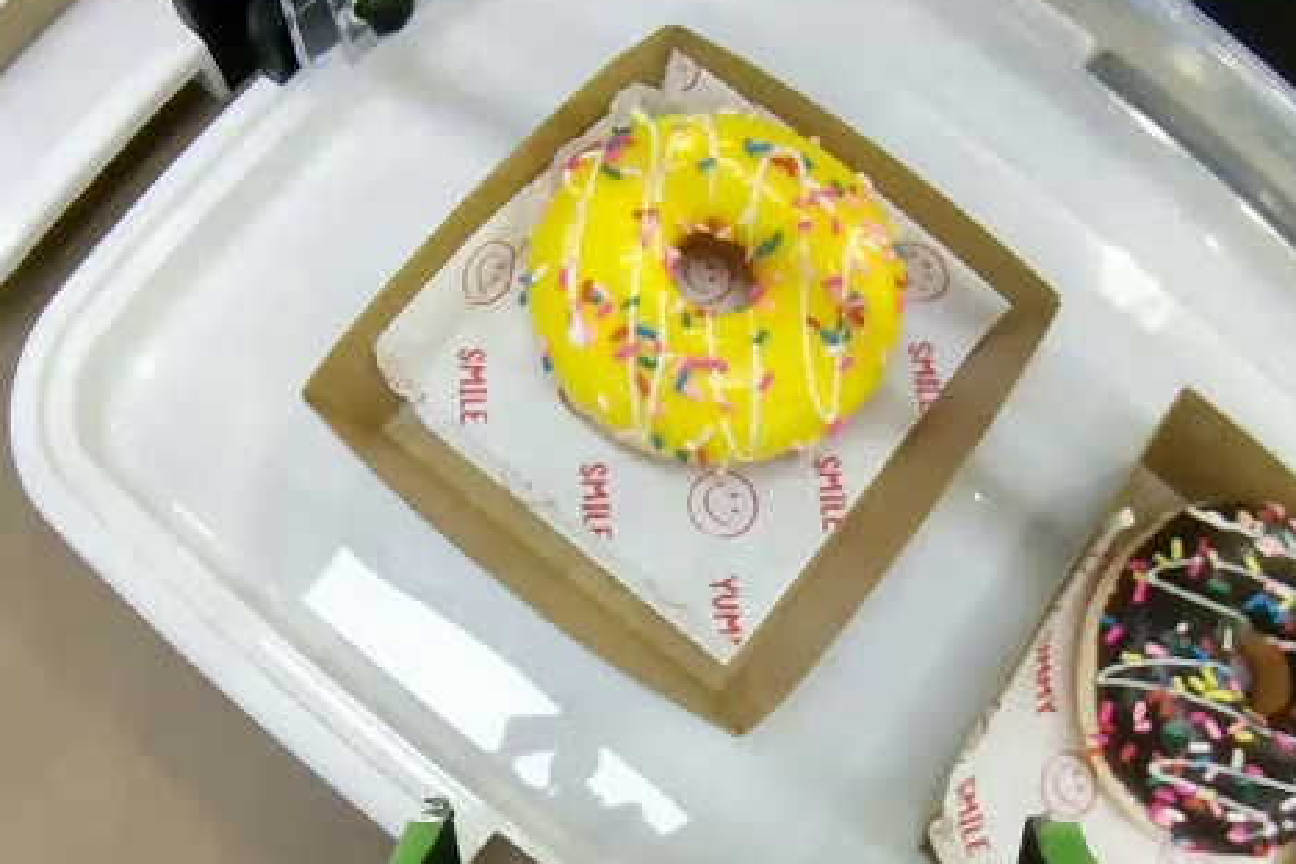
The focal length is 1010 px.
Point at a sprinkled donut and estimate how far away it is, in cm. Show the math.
Pixel: (702, 383)
Edges: (537, 221), (887, 352)
Size in pixels = sqrt((887 - 537)**2 + (352 - 221)**2) = 374 px
Actual size ~ 8.9 cm
Distance from the camera = focal length * actual size / size in pixels = 1010 * 8.9 / 374 = 24.0 cm
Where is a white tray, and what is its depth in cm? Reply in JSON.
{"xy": [757, 854], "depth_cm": 24.0}
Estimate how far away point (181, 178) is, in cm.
23.1
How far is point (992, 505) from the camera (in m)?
0.260
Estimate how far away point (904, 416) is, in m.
0.256
